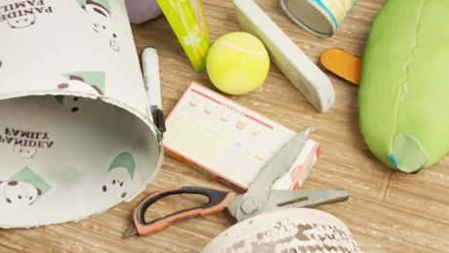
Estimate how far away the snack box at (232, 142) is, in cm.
91.1
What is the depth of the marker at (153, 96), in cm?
94.5
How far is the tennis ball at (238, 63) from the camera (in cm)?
93.8
